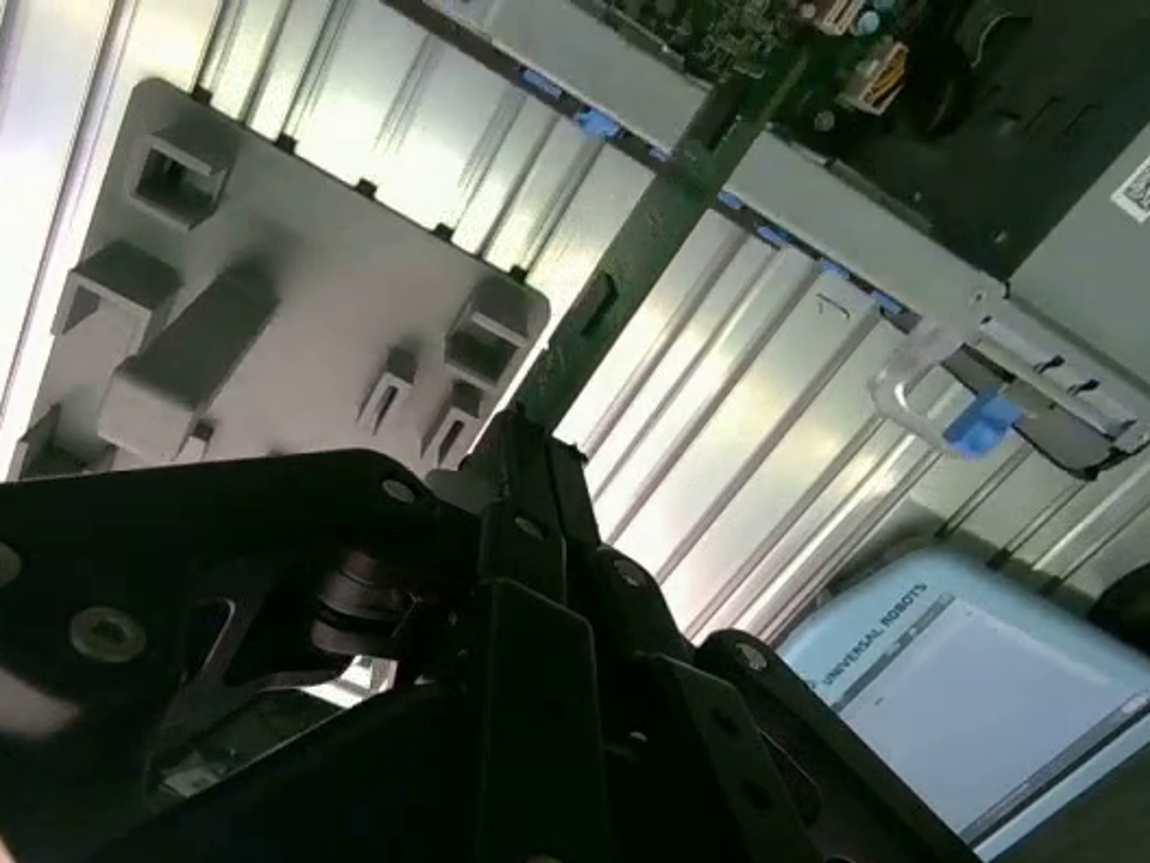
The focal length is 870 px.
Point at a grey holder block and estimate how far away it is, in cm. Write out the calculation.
Pixel: (157, 397)
Edges: (156, 338), (224, 385)
Apparent span = √((224 - 156)² + (385 - 338)²) = 83 px
Real span ≈ 3.0 cm
Depth = focal length · real span / apparent span = 870 · 3.0 / 83 = 31.4 cm
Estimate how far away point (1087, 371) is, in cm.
24.7
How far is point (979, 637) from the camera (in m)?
0.47
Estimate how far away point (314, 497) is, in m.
0.11
